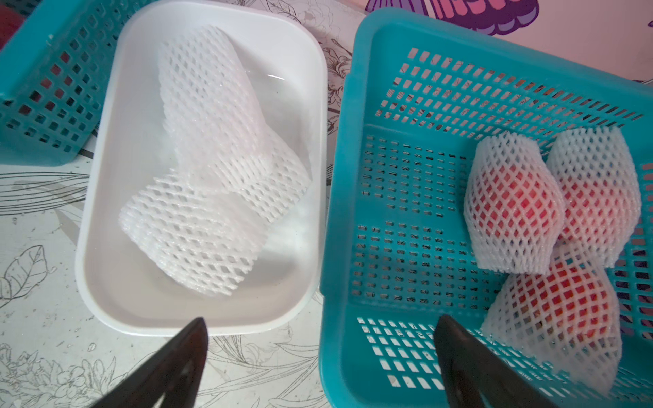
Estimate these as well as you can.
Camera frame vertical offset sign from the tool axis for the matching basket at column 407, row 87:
up
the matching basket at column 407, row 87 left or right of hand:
right
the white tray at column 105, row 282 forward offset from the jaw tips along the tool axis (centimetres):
5.2
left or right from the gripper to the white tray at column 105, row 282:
left
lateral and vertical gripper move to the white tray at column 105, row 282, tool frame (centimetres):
left by 14.7 and down by 2.8
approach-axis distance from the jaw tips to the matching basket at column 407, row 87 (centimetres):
18.3
